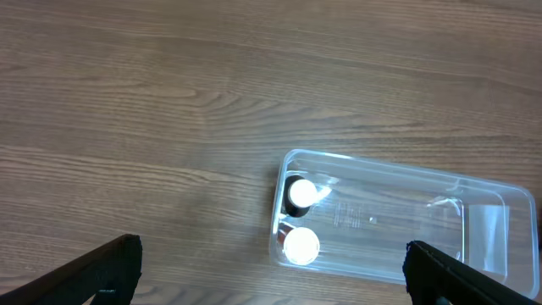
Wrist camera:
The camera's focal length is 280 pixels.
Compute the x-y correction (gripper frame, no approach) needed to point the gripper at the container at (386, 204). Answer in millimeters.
right: 176 mm / down: 184 mm
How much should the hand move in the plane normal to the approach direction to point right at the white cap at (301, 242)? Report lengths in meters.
right: 0.029 m / down: 0.117 m
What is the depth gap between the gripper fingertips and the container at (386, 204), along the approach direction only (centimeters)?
27.2 cm
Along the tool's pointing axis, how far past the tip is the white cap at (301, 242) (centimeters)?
12.4 cm
